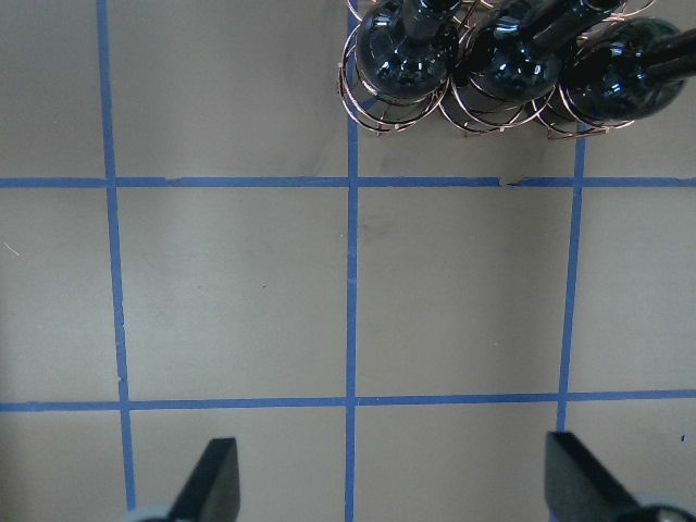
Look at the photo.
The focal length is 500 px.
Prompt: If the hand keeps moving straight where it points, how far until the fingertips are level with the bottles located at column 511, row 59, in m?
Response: Along the gripper's pointing direction, the bottles located at column 511, row 59 lies ahead of the fingertips by 0.197 metres.

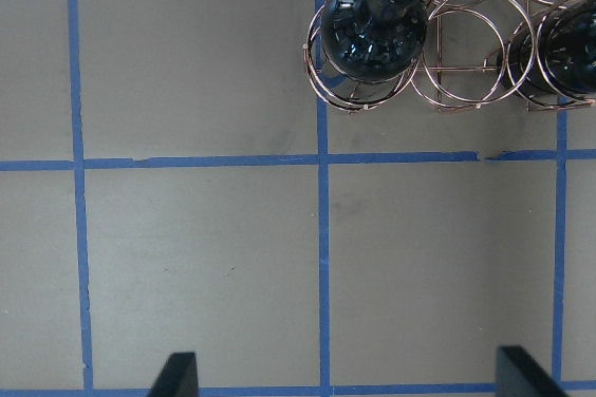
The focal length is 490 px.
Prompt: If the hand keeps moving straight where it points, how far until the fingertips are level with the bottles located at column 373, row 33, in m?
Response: Along the gripper's pointing direction, the bottles located at column 373, row 33 lies ahead of the fingertips by 0.151 metres.

